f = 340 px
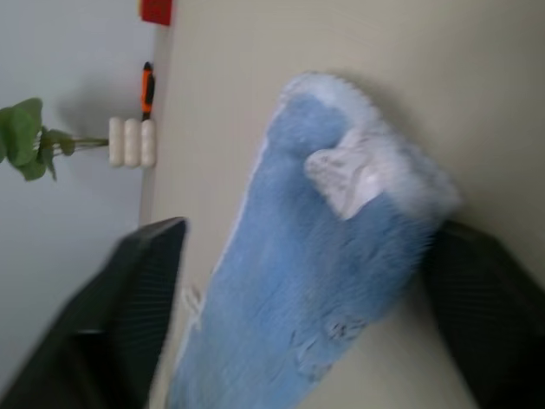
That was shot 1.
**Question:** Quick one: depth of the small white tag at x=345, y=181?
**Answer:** 0.096 meters

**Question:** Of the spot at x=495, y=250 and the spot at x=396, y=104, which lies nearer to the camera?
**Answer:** the spot at x=495, y=250

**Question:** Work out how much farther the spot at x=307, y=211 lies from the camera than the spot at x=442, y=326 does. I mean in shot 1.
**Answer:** 0.048 meters

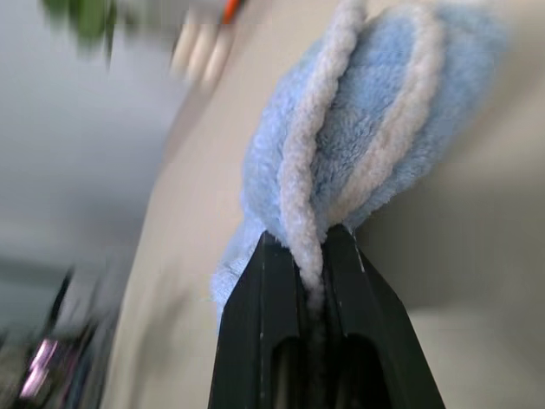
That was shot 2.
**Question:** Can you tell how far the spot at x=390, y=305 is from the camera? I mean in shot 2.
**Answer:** 0.063 meters

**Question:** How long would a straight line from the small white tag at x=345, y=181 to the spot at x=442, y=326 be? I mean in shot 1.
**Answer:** 0.043 meters

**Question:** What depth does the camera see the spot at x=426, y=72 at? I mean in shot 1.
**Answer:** 0.095 meters

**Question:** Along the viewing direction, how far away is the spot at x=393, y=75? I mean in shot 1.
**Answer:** 0.101 meters

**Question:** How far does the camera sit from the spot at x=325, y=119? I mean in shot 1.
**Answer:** 0.110 meters

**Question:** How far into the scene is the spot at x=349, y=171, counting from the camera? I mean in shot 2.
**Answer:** 0.072 meters

